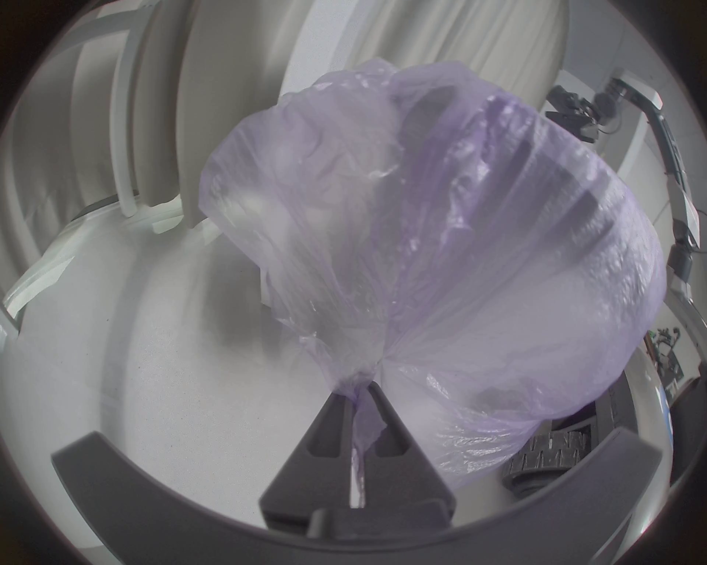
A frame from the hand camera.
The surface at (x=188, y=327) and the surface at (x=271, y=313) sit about 102 millimetres from each other.
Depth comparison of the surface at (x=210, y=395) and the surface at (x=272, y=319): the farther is the surface at (x=272, y=319).
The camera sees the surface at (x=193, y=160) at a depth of 175 millimetres.
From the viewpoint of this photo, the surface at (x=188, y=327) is 172 millimetres away.
